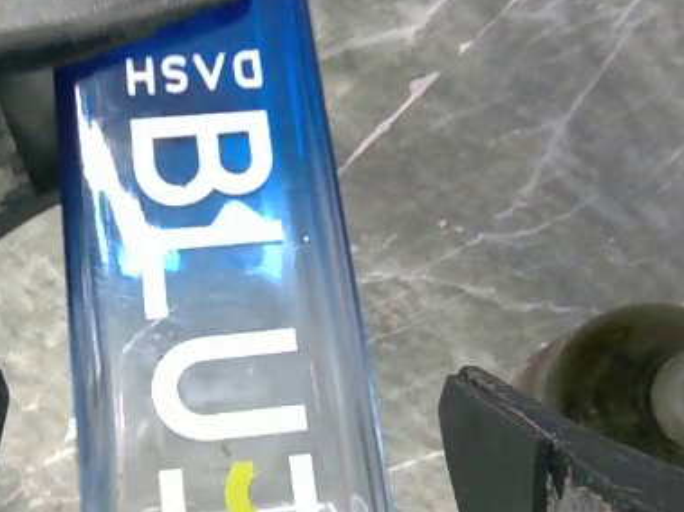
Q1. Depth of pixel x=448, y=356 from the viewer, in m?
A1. 0.469 m

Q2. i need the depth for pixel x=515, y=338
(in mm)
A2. 470 mm

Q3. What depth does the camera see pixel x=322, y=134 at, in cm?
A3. 17.1 cm

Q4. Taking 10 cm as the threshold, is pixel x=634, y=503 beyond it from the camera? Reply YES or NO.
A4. NO

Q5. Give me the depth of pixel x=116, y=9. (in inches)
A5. 6.4 in

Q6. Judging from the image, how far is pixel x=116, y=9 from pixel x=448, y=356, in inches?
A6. 13.5 in

